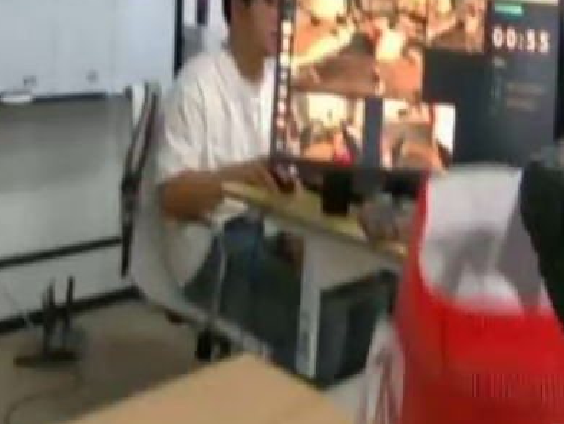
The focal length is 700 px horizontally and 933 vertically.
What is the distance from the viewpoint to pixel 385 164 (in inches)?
62.40

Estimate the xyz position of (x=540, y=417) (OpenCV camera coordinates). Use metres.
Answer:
(0.095, 0.058, 0.277)

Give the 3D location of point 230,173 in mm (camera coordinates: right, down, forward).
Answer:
(-155, -84, 2008)

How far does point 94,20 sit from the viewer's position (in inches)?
123.27

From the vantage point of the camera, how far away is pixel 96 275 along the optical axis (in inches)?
136.10

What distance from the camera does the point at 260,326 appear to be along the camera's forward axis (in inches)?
82.56

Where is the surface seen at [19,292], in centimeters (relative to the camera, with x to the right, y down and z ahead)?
(-122.9, 28.3, 314.6)

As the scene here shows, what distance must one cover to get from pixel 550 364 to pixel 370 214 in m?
1.321

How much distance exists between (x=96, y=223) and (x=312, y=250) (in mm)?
2027

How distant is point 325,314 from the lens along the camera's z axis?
183.8 cm

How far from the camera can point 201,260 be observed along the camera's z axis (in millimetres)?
2187

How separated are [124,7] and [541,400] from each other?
10.458 ft

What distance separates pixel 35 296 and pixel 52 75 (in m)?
0.801

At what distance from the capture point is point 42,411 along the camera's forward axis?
8.622 ft

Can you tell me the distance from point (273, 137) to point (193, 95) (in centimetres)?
67.0

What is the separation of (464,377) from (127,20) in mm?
3175

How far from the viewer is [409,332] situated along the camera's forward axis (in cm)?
31.6

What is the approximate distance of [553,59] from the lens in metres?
1.613
